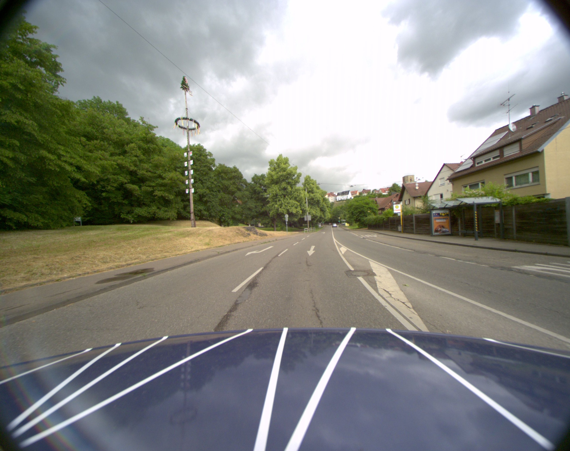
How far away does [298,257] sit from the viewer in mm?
10354

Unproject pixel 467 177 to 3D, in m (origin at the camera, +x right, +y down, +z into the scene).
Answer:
(21.63, -6.01, 23.88)

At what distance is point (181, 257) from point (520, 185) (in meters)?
29.0

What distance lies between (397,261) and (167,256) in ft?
36.8

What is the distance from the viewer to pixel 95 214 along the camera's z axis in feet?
91.1

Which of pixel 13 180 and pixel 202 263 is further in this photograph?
pixel 13 180

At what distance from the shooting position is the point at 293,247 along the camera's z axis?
15.3 meters

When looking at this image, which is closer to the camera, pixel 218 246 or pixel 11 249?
pixel 11 249

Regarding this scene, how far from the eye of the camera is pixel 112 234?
1606cm

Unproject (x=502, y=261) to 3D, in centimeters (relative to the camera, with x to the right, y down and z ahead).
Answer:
(836, 130, 774)

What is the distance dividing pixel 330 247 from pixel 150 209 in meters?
27.6

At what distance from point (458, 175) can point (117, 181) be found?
4273cm

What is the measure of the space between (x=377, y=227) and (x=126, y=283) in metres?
36.4

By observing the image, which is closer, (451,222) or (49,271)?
(49,271)

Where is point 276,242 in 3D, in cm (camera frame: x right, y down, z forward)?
(-95, 150, 2043)

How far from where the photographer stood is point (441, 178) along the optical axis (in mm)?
35955

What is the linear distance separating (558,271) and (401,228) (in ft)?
60.8

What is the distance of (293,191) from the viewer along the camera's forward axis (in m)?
37.9

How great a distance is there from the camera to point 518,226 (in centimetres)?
1099

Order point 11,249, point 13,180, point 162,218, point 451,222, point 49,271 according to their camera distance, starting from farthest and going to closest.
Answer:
point 162,218
point 451,222
point 13,180
point 11,249
point 49,271

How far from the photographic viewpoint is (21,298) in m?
4.88

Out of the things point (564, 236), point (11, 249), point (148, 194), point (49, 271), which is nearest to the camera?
point (49, 271)

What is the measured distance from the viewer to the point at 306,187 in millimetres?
54727
